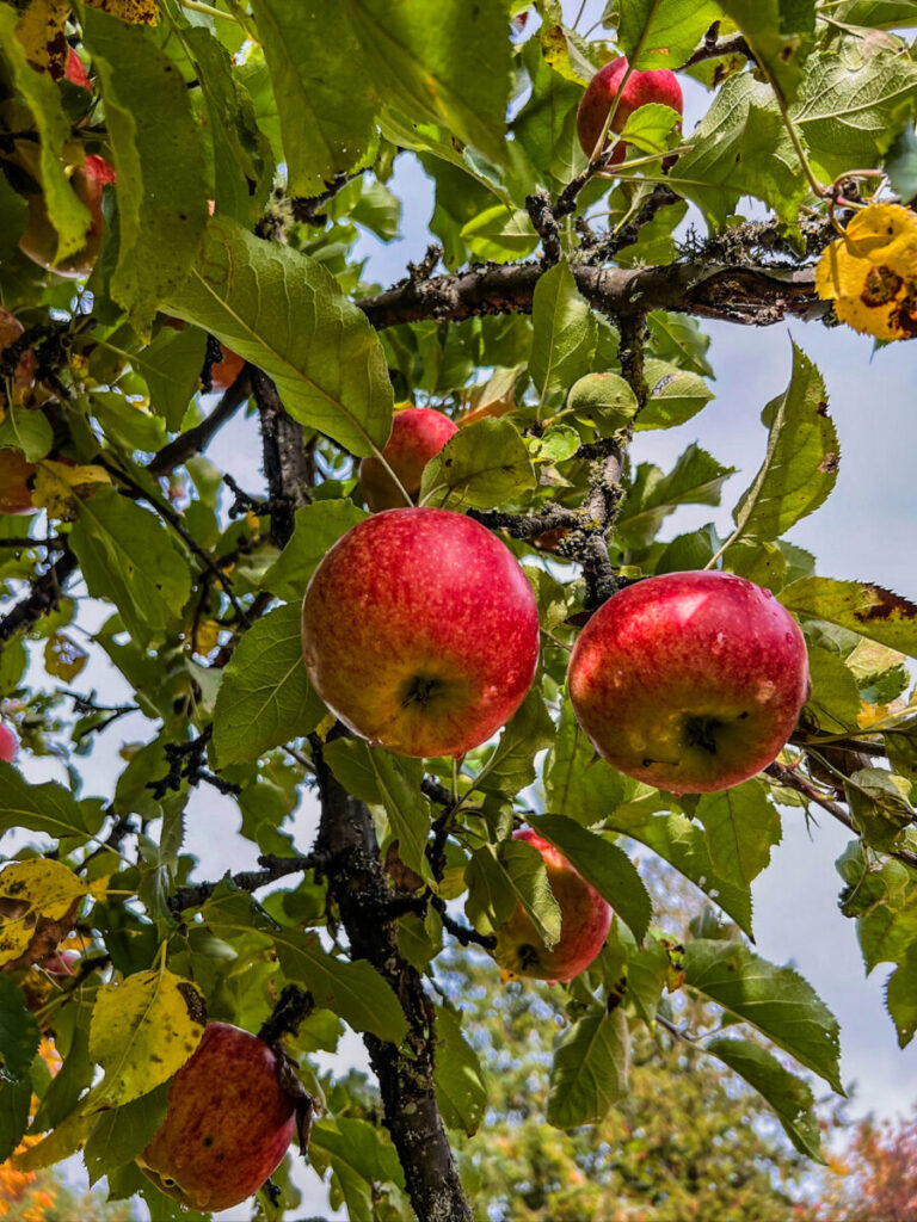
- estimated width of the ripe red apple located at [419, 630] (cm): 7.7
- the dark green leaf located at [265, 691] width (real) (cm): 3.9
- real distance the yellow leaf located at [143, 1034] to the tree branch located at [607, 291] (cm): 34.3
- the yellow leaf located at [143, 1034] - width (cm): 3.8
